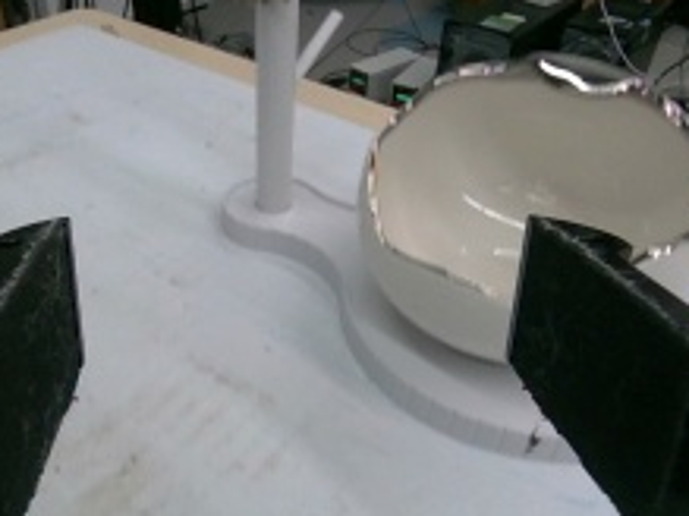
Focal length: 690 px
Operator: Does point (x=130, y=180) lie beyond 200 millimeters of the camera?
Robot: Yes.
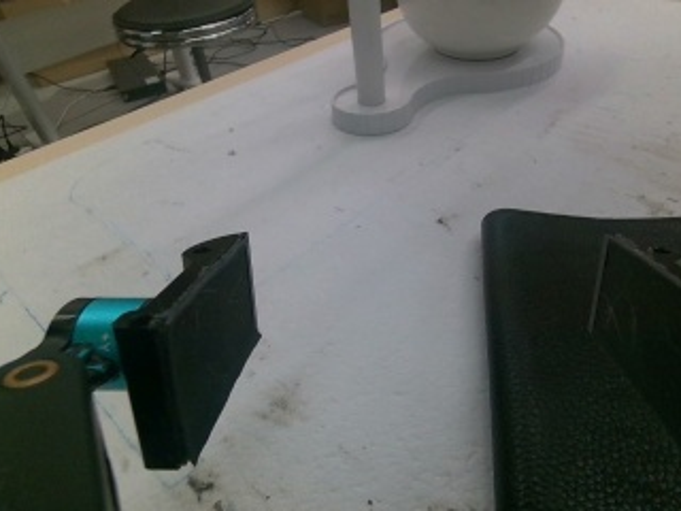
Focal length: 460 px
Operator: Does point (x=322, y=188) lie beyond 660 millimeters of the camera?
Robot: No.
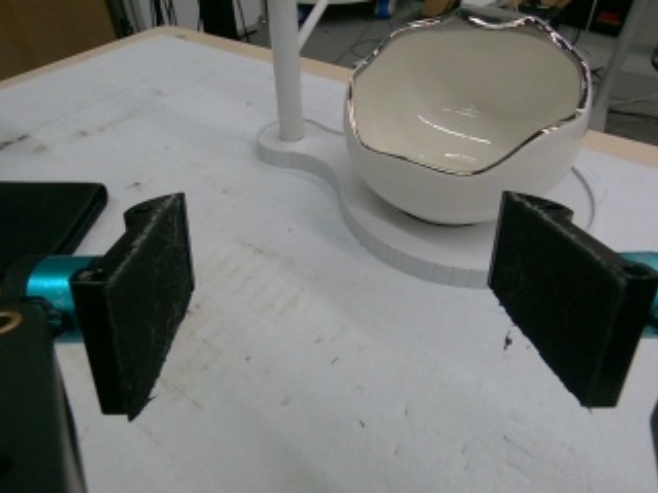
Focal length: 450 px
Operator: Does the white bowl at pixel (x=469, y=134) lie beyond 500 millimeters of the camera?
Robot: No.
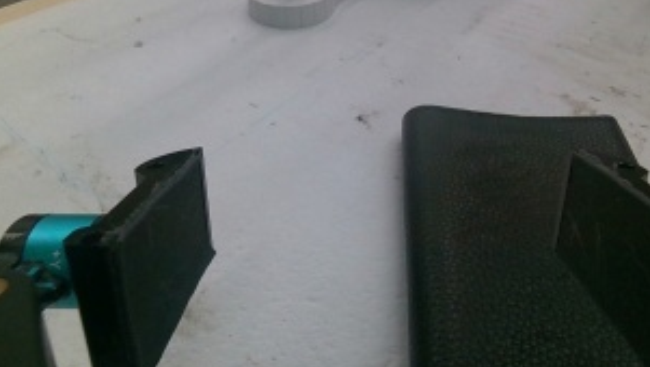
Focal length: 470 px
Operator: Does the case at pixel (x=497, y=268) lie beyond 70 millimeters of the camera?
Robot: Yes.
